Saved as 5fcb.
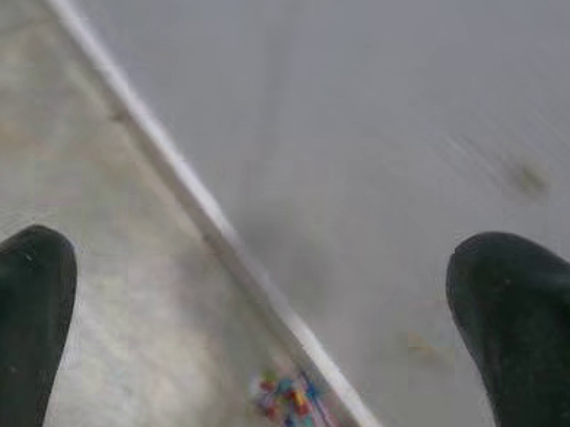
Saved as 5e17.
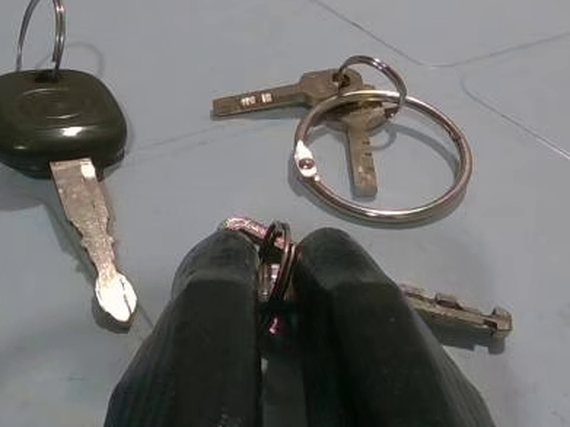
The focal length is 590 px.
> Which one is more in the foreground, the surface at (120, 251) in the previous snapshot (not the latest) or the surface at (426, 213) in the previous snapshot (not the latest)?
The surface at (426, 213) in the previous snapshot (not the latest).
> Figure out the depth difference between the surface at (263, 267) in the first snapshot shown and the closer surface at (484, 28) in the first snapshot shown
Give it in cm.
39.8 centimetres.
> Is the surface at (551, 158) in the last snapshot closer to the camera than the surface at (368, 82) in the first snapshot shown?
Yep.
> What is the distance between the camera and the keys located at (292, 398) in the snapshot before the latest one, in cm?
65.4 centimetres.
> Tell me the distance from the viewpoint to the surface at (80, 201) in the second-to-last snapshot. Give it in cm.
69.8 centimetres.
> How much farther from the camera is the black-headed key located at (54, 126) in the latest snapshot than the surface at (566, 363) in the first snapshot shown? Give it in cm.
5.1 centimetres.
